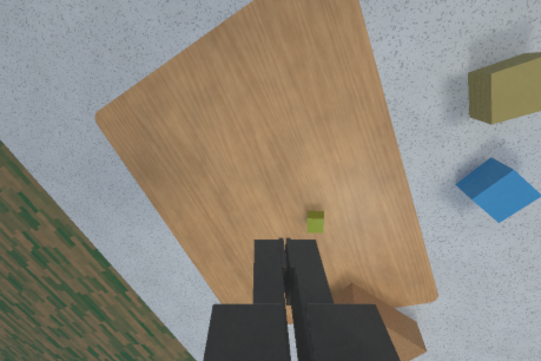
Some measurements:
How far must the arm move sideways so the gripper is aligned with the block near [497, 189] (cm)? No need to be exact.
28 centimeters to the right to line up with the block near [497, 189].
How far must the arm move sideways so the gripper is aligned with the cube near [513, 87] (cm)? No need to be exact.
25 centimeters to the right to line up with the cube near [513, 87].
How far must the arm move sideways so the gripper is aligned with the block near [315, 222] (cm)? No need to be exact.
8 centimeters to the right to line up with the block near [315, 222].
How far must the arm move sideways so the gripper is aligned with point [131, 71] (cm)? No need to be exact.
20 centimeters to the left to line up with point [131, 71].
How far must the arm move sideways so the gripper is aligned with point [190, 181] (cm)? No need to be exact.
13 centimeters to the left to line up with point [190, 181].
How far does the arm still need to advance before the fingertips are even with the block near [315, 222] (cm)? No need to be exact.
Around 26 centimeters to go.
